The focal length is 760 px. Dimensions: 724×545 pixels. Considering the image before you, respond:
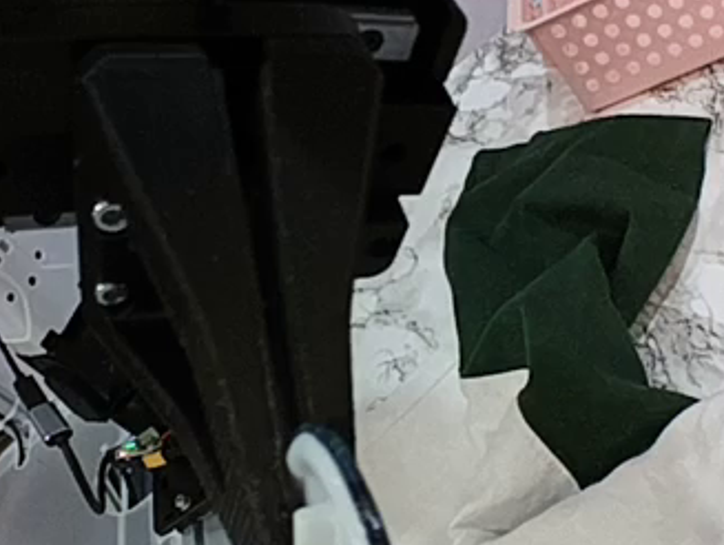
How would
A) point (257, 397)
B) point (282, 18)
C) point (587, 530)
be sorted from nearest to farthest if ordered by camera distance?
point (257, 397)
point (282, 18)
point (587, 530)

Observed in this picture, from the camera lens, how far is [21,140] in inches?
4.70

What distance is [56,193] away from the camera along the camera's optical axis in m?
0.13

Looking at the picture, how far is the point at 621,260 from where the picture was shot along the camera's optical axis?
34.8 cm

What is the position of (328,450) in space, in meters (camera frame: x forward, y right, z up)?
(0.086, -0.004, -0.021)

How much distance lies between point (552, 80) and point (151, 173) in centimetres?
48.9

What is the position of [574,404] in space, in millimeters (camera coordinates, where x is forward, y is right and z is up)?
(285, 83, -51)

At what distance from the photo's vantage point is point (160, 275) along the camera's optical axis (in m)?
0.10

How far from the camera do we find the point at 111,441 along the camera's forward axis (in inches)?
23.38

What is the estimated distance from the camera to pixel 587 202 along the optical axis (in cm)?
38.6

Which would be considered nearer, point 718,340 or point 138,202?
point 138,202

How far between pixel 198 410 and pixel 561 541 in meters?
0.13

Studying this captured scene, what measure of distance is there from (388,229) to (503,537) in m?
0.12

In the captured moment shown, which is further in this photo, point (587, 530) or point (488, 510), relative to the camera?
point (488, 510)

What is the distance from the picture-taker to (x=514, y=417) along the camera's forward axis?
299 mm

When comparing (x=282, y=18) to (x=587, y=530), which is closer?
(x=282, y=18)

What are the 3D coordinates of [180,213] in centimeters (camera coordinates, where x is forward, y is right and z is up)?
(10.2, -2.5, 0.8)

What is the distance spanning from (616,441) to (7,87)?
245 mm

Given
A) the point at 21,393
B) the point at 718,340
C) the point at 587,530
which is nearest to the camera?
the point at 587,530

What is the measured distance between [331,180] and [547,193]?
12.96 inches

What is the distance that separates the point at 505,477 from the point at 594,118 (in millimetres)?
282

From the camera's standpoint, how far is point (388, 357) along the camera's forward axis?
0.46 metres

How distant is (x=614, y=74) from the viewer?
1.486 feet
